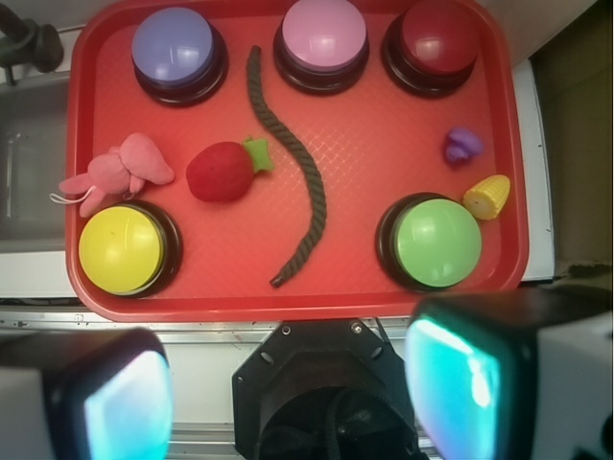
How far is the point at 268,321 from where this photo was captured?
0.279 m

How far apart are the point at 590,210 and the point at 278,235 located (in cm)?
27.9

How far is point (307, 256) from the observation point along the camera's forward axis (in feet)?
0.915

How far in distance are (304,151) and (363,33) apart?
0.362 feet

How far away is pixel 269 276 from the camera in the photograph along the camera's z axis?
0.919 ft

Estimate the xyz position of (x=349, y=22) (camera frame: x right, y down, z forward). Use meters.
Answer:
(0.049, -0.178, 0.256)

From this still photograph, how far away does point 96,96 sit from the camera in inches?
11.22

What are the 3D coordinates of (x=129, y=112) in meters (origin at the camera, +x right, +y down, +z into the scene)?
(-0.150, -0.113, 0.285)

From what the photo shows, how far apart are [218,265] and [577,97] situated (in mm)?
364

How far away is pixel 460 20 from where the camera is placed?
0.258m

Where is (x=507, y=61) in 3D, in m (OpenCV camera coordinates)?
(0.204, -0.163, 0.277)

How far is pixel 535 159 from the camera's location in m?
0.296

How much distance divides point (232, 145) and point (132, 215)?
0.321ft

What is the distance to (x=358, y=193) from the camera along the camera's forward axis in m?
0.284

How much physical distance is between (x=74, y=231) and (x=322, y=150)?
0.230 meters

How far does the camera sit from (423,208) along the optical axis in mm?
251

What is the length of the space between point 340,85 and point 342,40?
1.44 inches

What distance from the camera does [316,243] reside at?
280mm
